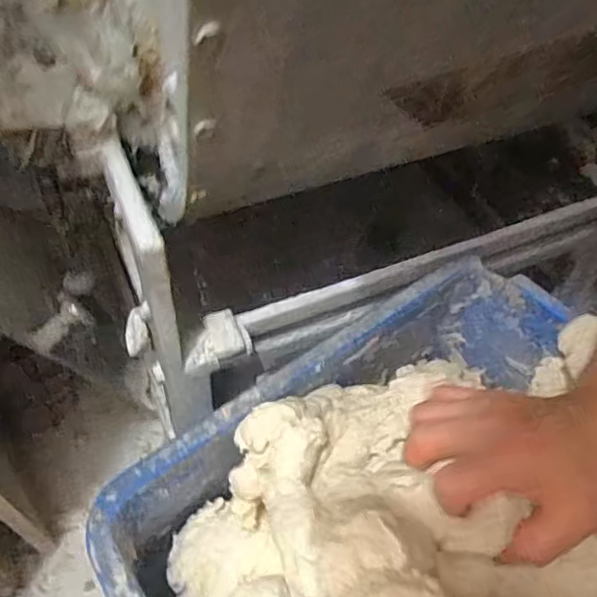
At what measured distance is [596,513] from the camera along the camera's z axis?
0.350 m

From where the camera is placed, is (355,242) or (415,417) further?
(355,242)

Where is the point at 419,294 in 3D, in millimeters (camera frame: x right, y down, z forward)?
(108, -4, 525)

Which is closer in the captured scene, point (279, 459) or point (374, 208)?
point (279, 459)

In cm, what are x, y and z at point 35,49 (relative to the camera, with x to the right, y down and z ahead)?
(-17.8, -16.8, 37.2)

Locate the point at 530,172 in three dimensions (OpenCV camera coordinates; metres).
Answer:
(0.367, -0.202, 0.932)

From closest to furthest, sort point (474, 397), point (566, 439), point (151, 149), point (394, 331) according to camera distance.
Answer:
point (566, 439), point (474, 397), point (151, 149), point (394, 331)

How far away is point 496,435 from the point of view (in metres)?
0.368

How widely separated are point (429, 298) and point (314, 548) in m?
0.270

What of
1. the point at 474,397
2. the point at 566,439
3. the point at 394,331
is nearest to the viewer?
the point at 566,439

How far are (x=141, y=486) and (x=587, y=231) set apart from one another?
565 mm

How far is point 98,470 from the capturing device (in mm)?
679

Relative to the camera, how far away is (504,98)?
46.5 centimetres

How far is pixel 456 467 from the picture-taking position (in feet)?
1.185

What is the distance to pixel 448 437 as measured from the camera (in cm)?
37.9

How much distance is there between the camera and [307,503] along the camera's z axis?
1.200ft

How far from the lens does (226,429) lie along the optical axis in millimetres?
430

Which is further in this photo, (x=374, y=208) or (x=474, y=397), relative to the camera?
(x=374, y=208)

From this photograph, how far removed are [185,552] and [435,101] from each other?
15.41 inches

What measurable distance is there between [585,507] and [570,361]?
135 mm

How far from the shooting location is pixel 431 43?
0.366 m

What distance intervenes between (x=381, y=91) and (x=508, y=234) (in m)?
0.293

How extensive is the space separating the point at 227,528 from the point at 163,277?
0.683ft
